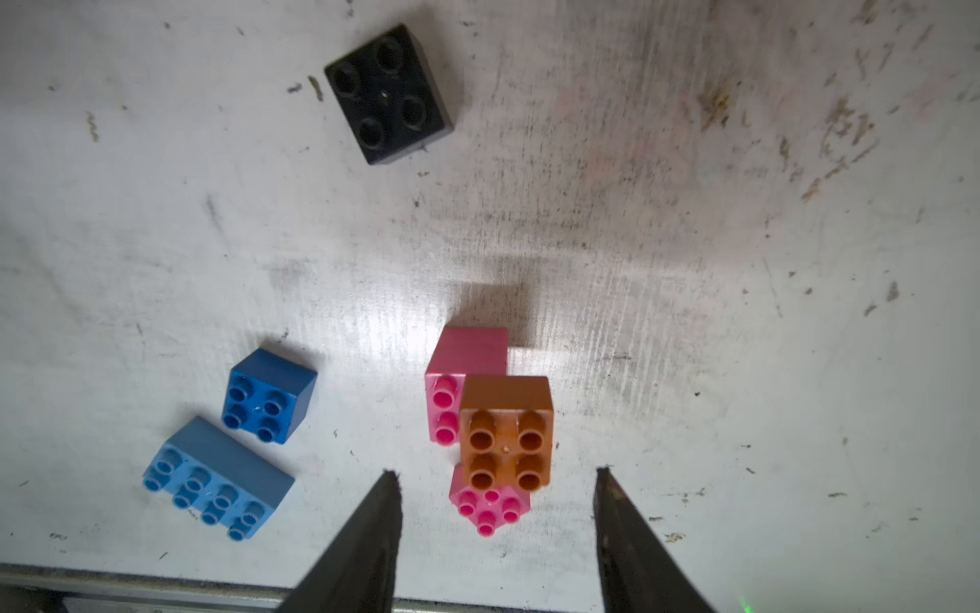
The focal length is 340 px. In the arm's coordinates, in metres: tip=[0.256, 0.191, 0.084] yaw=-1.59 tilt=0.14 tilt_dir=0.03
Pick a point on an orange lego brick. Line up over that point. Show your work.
Orange lego brick: at (505, 405)
Spot straight below the gripper: (501, 438)
Offset right in the picture ≈ 0.002 m
Offset up in the picture ≈ 0.010 m
Picture right, in the arm's axes = (cos(yaw), sin(yaw)) = (cos(-1.59), sin(-1.59)) = (-0.019, -1.000)
Picture up, in the arm's axes = (-sin(yaw), cos(yaw)) = (1.000, -0.019)
Move = offset right × picture right + offset up × picture up = 0.002 × (-0.019, -1.000) + 0.010 × (1.000, -0.019) = (0.010, -0.002) m
New position = tip + move = (0.256, 0.191) + (0.010, -0.002) = (0.266, 0.189) m
Length of the move = √(0.010² + (-0.002)²) = 0.010 m
Lined up before the move (within 0.02 m)? 0.010 < 0.02, so yes
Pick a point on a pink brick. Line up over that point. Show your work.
Pink brick: at (495, 507)
Spot straight below the gripper: (501, 438)
Offset right in the picture ≈ -0.003 m
Offset up in the picture ≈ -0.075 m
Picture right, in the arm's axes = (cos(yaw), sin(yaw)) = (cos(-1.59), sin(-1.59)) = (-0.019, -1.000)
Picture up, in the arm's axes = (-sin(yaw), cos(yaw)) = (1.000, -0.019)
Move = offset right × picture right + offset up × picture up = -0.003 × (-0.019, -1.000) + (-0.075) × (1.000, -0.019) = (-0.075, 0.004) m
New position = tip + move = (0.256, 0.191) + (-0.075, 0.004) = (0.181, 0.195) m
Length of the move = √((-0.075)² + 0.004²) = 0.075 m
Lined up before the move (within 0.02 m)? 0.075 ≥ 0.02, so no
